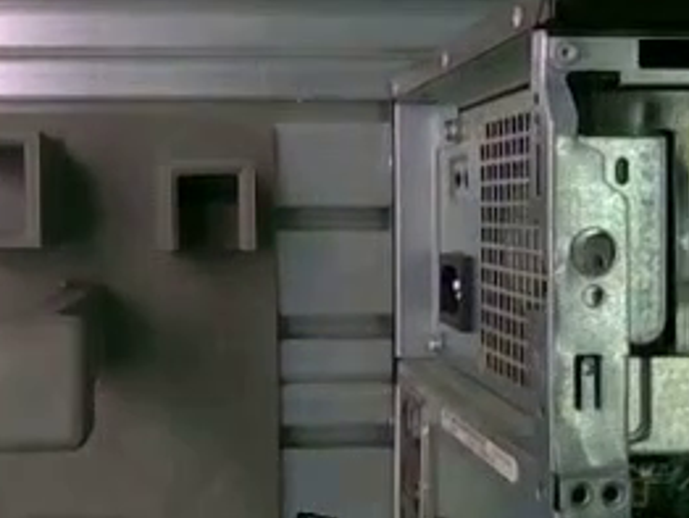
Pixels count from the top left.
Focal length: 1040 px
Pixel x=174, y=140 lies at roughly 15 in from the camera.
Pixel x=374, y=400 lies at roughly 15 in from the camera.
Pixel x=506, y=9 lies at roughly 10 in from the camera.
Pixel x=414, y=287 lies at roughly 15 in from the camera.
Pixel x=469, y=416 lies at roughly 11 in from the camera.
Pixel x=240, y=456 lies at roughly 15 in from the camera.
